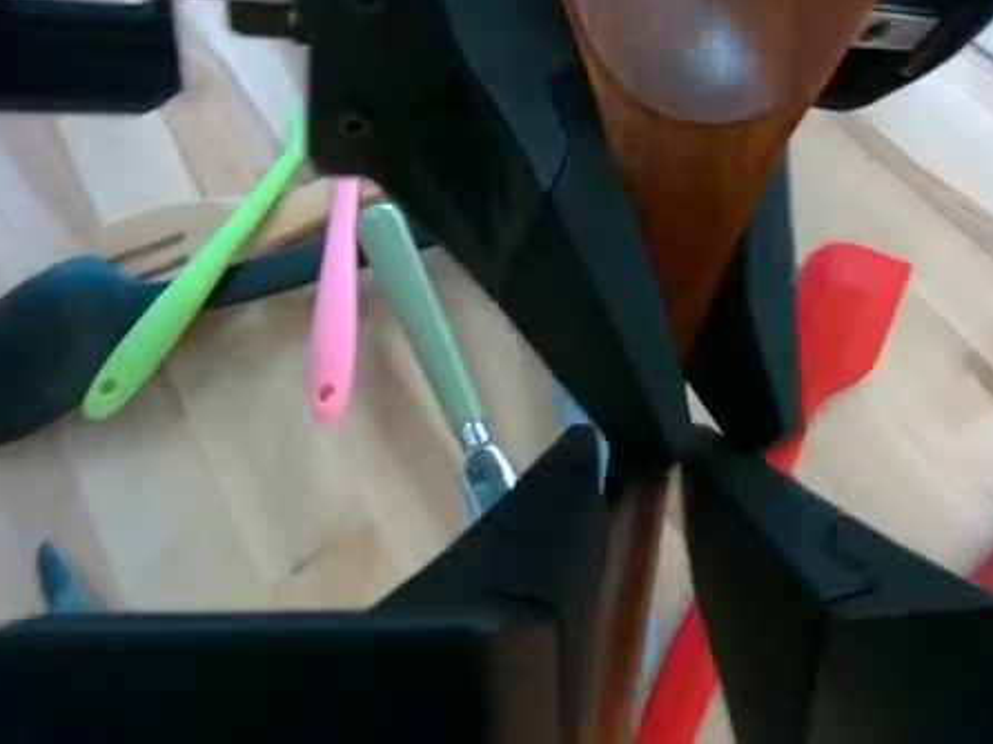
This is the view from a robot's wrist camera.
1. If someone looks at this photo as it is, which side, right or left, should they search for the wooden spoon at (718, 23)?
right
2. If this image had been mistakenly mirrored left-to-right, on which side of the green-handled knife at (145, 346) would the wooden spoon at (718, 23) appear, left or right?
left
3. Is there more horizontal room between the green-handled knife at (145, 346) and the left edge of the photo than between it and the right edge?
no
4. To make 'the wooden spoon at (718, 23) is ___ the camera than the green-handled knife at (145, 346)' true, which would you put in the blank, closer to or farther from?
closer to
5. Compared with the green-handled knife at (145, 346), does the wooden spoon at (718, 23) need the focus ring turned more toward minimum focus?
yes
